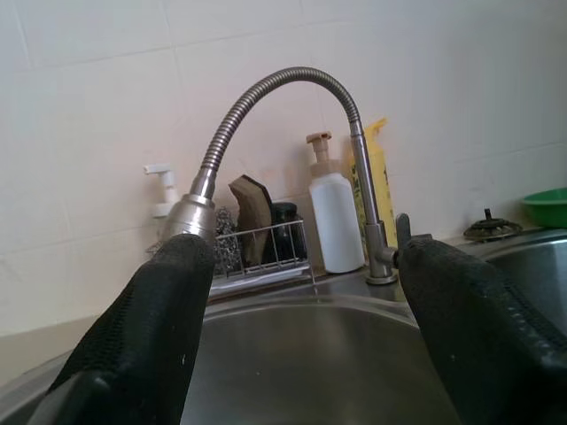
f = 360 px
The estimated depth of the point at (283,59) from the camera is 21.2 inches.
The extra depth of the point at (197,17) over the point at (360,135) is 4.0 inches.
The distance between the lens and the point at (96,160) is 20.4 inches.
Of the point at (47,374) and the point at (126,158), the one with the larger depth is the point at (126,158).
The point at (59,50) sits 19.9 inches from the camera.
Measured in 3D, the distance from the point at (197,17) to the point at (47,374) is 19.3 inches.
